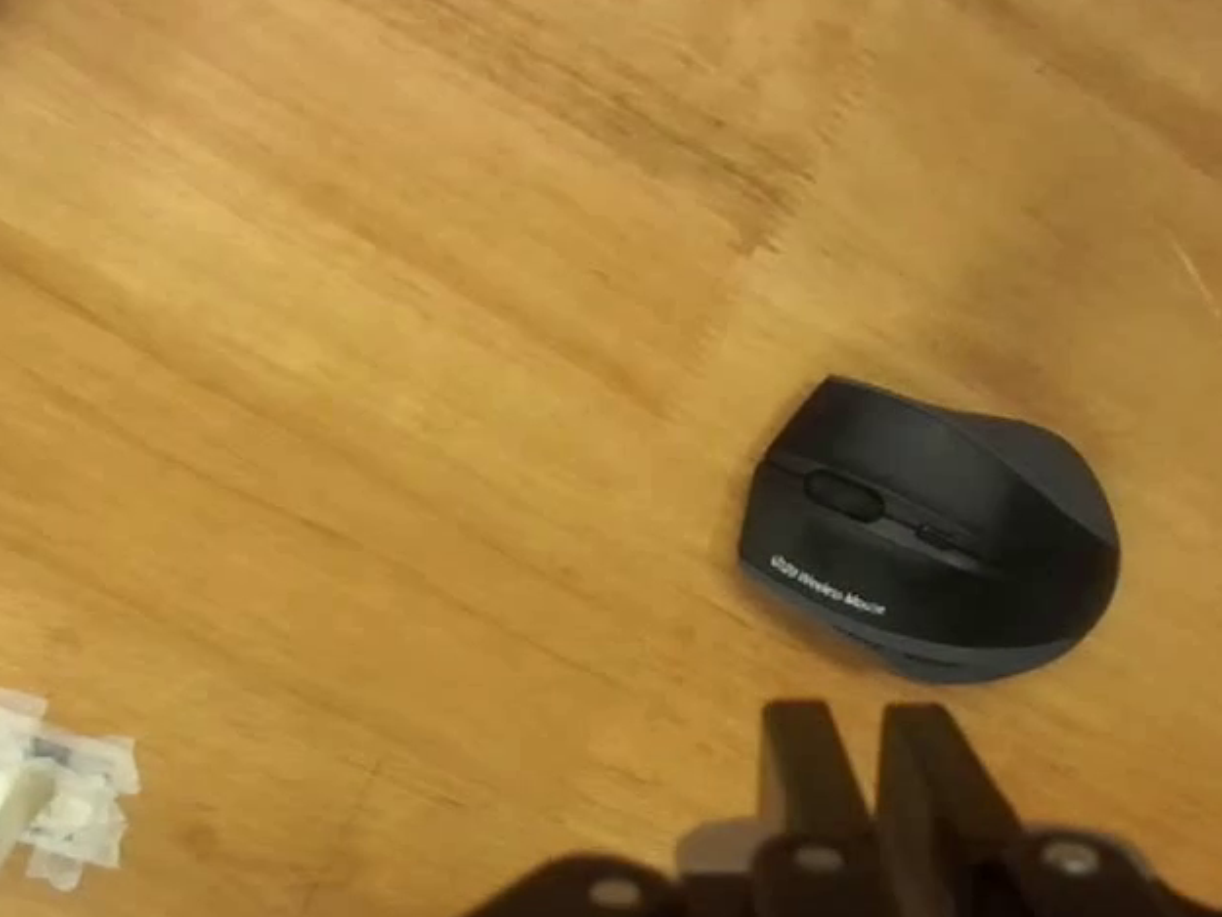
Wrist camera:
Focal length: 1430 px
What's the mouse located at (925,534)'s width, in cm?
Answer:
6.8 cm or so.
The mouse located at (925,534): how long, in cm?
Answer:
10.0 cm.
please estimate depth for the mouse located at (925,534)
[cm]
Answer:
The camera is 34.8 cm from the mouse located at (925,534).
